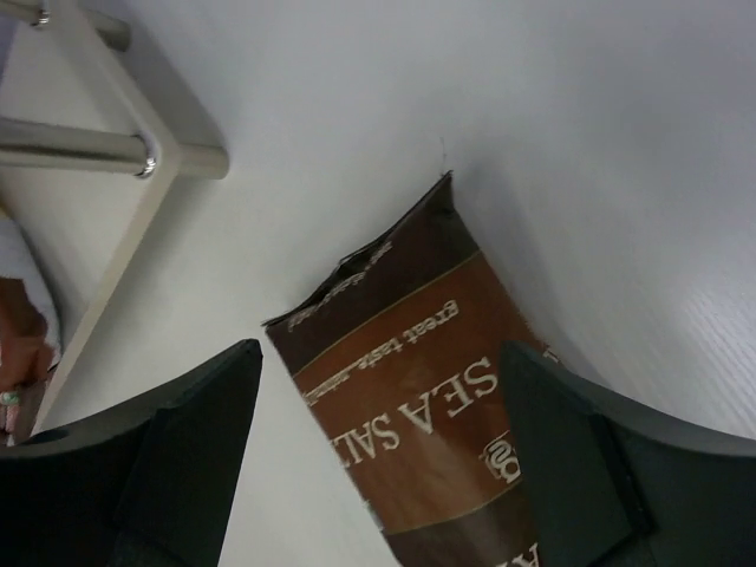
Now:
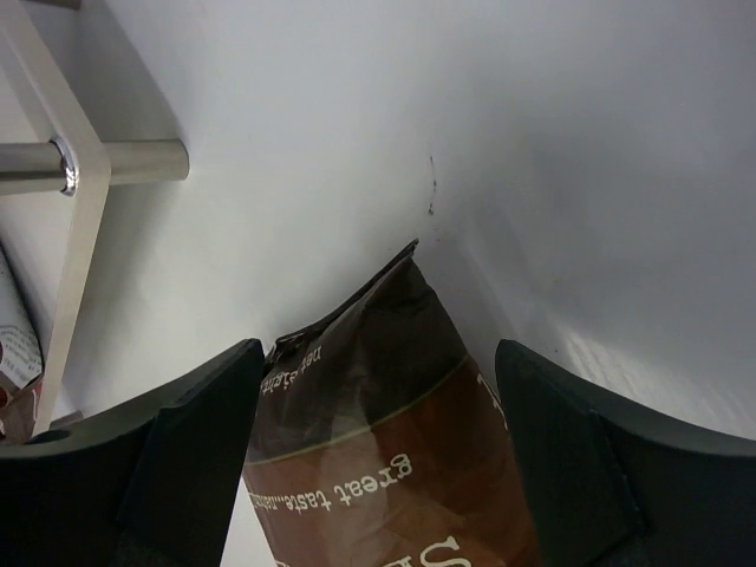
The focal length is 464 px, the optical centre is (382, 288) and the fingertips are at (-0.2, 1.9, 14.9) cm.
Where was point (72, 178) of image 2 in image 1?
[151, 165]
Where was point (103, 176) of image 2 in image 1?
[174, 165]
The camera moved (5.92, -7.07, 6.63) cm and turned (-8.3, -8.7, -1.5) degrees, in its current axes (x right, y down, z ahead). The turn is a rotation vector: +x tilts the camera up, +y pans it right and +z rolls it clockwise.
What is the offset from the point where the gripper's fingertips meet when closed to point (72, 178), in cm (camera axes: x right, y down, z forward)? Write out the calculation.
In image 1: (151, 165)
Lens distortion: small
Without the rotation = (151, 165) rotated by (8.3, 8.7, 1.5) degrees = (228, 95)
Shift in x = 228 − 72 = 156 px
Pixels from centre = 228 − 382 = -154 px
Depth = (focal length × move right − pixels from centre × move ahead) / shift = (464 × 5.92 − (-154) × 6.63) / 156 = (2746.88 − (-1021.02)) / 156 = 3767.9 / 156 = 24.2 cm
Right of the camera ≈ -16.4 cm
Down from the camera ≈ -5.8 cm
Offset = (right, down, depth) − fingertips = (-16.4, -5.8, 24.2) − (-0.2, 1.9, 14.9) = (-16.2, -7.7, 9.3) cm
Would the fingertips close on that exact spot? no
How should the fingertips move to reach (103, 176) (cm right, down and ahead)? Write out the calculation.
In image 1: (174, 165)
Lens distortion: small
Without the rotation = (174, 165) rotated by (8.3, 8.7, 1.5) degrees = (250, 94)
Shift in x = 250 − 103 = 147 px
Pixels from centre = 250 − 382 = -132 px
Depth = (focal length × move right − pixels from centre × move ahead) / shift = (464 × 5.92 − (-132) × 6.63) / 147 = (2746.88 − (-875.16)) / 147 = 3622.04 / 147 = 24.6 cm
Right of the camera ≈ -15.0 cm
Down from the camera ≈ -6.0 cm
Offset = (right, down, depth) − fingertips = (-15.0, -6.0, 24.6) − (-0.2, 1.9, 14.9) = (-14.8, -7.9, 9.7) cm
Would the fingertips close on that exact spot? no
